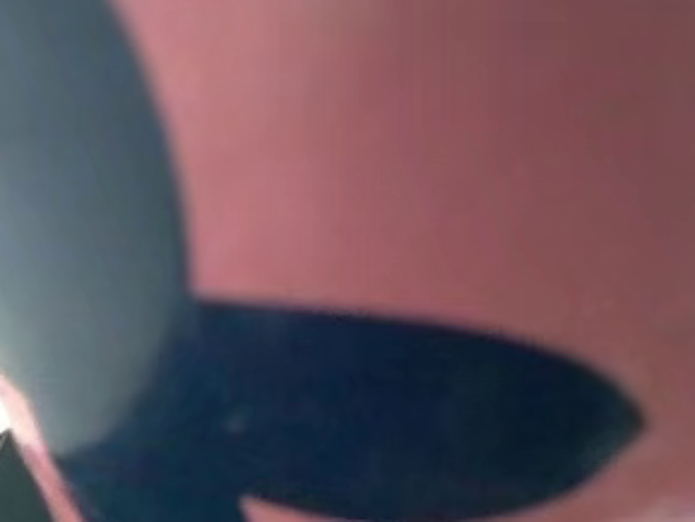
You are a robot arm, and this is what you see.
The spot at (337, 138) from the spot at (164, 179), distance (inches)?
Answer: 0.4
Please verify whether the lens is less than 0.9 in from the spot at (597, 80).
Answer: Nope
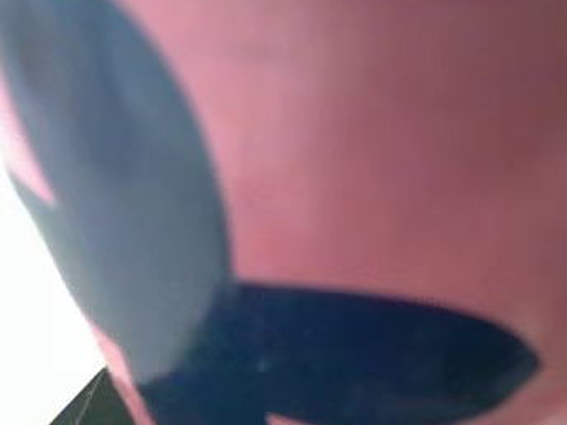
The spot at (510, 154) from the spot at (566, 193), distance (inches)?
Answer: 0.2
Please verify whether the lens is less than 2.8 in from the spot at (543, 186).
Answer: Yep
